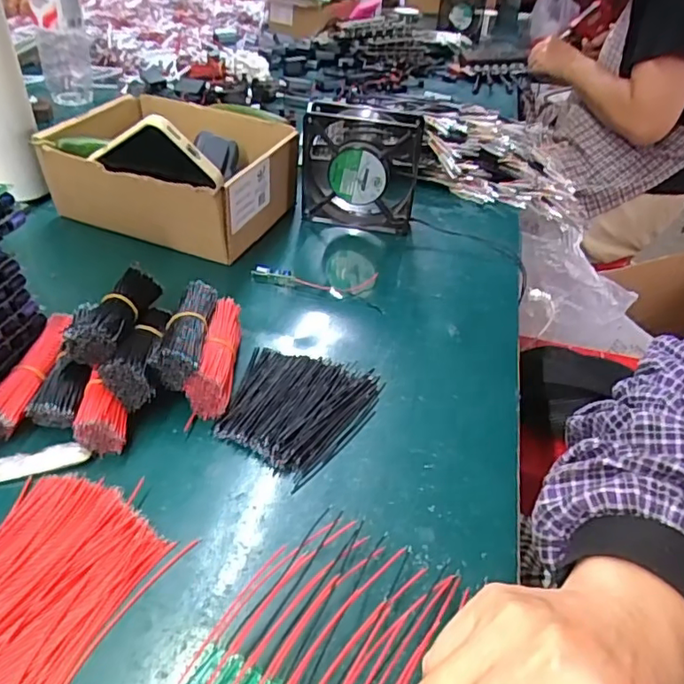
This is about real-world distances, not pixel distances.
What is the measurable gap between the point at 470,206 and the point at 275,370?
37.7 cm

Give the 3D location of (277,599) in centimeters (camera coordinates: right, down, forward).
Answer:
(-3.3, 13.3, 29.4)

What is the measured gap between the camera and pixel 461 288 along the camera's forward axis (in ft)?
1.801

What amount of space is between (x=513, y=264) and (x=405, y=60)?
0.764 metres

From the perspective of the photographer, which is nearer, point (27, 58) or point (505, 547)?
point (505, 547)

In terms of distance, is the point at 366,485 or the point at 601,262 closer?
the point at 366,485

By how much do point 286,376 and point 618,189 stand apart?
0.874m

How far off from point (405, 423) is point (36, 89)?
0.854 meters

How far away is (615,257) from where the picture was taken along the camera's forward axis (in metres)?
1.160

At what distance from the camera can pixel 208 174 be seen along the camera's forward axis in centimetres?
49.2

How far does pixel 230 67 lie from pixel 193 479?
91.1 centimetres

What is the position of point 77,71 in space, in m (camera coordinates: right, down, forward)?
(-0.430, -0.440, 0.923)

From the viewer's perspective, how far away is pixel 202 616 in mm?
295

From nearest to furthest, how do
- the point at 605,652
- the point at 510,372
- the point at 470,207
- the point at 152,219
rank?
1. the point at 605,652
2. the point at 510,372
3. the point at 152,219
4. the point at 470,207

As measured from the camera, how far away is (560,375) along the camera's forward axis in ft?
2.225

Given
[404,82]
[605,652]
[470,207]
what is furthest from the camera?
[404,82]

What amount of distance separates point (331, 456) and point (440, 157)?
45.9 centimetres

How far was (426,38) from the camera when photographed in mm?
1295

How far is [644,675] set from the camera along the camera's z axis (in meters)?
0.204

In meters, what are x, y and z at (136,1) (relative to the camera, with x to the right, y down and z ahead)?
(-0.447, -0.742, 1.236)

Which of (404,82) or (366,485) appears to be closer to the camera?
(366,485)

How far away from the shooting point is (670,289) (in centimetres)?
111.6

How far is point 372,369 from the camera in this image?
1.464 ft
